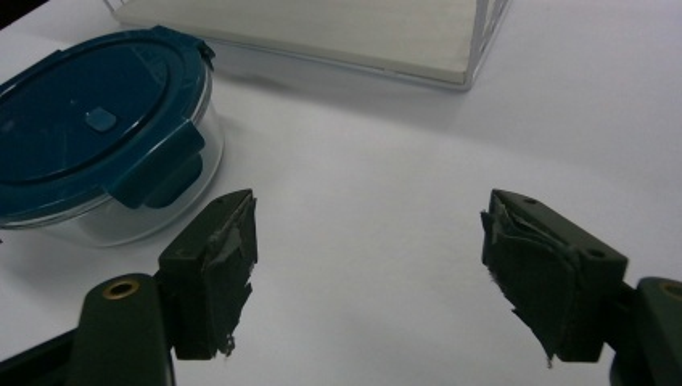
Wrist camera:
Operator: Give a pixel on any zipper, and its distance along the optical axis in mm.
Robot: no zipper in this image
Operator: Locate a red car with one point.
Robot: not in frame
Operator: Find any container and give the pixel.
Robot: (97,137)
